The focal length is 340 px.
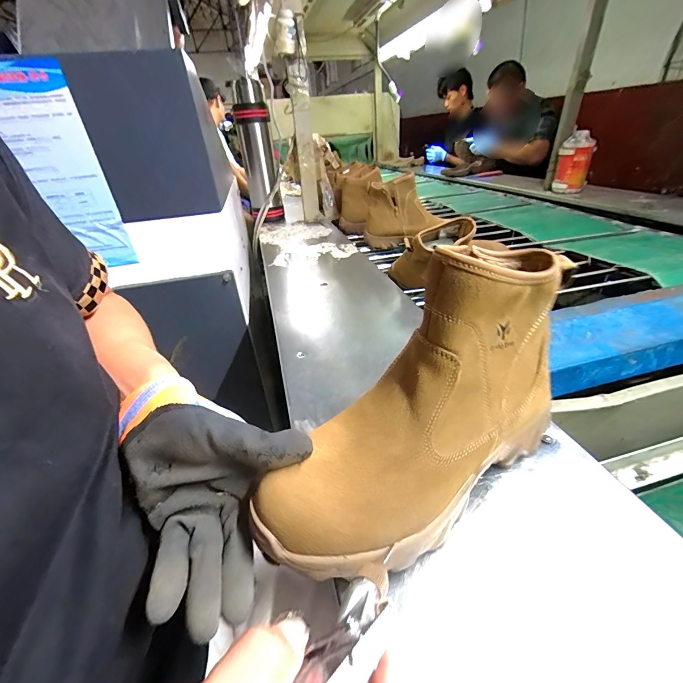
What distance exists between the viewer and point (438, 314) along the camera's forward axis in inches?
8.35

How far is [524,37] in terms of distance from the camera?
6.463 feet

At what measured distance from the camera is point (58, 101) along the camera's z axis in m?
0.509

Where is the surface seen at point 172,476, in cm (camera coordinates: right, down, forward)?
(-11.3, 9.1, 22.5)

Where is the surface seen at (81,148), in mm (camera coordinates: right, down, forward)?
(-420, -311, 542)

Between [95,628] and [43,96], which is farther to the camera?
[43,96]

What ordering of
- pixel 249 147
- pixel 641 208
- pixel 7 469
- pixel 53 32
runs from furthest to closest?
pixel 249 147, pixel 641 208, pixel 53 32, pixel 7 469

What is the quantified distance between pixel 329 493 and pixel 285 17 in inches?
46.87

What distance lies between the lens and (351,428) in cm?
24.3

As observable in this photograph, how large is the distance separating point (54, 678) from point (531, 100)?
9.948ft

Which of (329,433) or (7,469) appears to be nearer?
(7,469)

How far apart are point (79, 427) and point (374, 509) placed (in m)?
0.183

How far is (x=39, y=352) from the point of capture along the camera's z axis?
186 mm

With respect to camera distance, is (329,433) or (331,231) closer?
(329,433)

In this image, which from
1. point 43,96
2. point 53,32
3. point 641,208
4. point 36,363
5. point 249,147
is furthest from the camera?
point 249,147

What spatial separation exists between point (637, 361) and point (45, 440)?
23.49 inches

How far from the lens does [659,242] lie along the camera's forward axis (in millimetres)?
798

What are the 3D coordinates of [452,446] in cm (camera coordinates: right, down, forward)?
(7.5, 7.1, 22.8)

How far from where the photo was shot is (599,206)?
102.2 centimetres

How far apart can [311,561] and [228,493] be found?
75 mm

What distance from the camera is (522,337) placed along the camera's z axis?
24.6 centimetres

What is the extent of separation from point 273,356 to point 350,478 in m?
0.573

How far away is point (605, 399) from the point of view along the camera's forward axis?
1.386ft
